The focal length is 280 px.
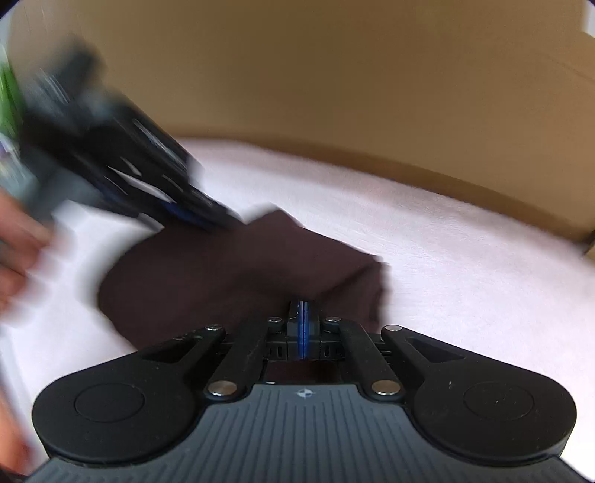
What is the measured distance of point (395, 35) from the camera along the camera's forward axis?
0.486ft

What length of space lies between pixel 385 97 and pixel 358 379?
0.213 meters

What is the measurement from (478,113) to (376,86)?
0.090 metres

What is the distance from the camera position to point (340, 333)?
95 mm

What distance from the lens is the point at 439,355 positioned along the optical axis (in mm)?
74

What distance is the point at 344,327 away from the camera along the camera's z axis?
3.84 inches

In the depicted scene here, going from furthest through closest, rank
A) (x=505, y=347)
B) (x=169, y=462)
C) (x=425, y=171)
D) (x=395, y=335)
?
(x=425, y=171), (x=505, y=347), (x=395, y=335), (x=169, y=462)

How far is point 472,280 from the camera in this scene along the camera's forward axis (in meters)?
0.184

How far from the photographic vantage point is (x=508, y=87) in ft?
0.474

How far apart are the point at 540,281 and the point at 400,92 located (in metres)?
0.200

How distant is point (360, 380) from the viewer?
6.3 centimetres

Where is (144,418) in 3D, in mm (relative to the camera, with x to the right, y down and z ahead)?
(-34, 35, 43)

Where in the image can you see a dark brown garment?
(230, 267)

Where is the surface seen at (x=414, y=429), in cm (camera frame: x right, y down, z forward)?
(2.2, 3.6, 4.4)

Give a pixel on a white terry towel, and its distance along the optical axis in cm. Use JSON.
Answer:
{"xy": [465, 260], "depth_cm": 19.4}

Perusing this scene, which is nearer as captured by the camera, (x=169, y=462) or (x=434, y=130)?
(x=169, y=462)

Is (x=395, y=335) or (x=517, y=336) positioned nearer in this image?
(x=395, y=335)

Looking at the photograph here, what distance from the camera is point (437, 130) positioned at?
0.204 metres

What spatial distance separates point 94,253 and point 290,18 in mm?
320
